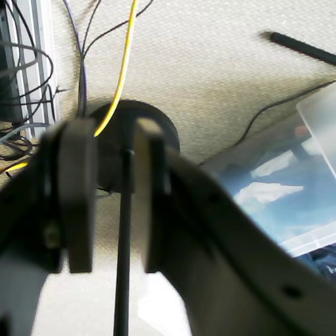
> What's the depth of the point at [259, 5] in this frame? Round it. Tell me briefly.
Around 24 inches.
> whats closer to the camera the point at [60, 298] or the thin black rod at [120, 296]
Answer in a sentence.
The thin black rod at [120, 296] is in front.
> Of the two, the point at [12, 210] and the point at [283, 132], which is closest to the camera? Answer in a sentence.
It's the point at [12, 210].
